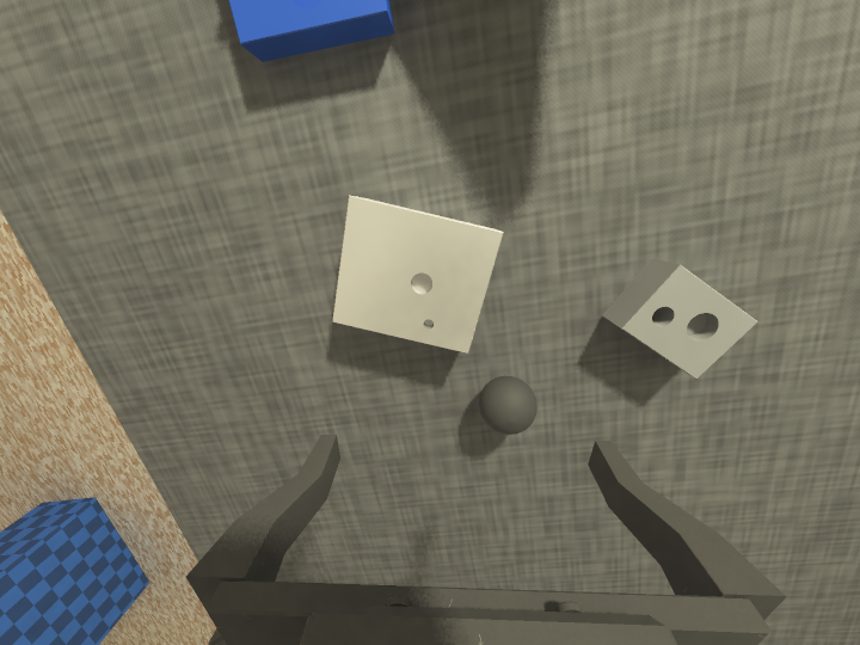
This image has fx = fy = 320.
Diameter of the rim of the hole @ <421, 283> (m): 0.013 m
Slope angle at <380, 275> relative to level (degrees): 0 degrees
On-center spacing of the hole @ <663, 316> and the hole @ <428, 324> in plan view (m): 0.140 m
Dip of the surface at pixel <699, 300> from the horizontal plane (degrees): 0 degrees
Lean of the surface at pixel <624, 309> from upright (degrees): 0 degrees
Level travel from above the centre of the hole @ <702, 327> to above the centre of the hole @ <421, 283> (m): 0.169 m
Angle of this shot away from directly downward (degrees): 19 degrees
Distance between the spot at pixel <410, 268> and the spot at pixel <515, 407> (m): 0.110 m
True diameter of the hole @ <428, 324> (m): 0.006 m
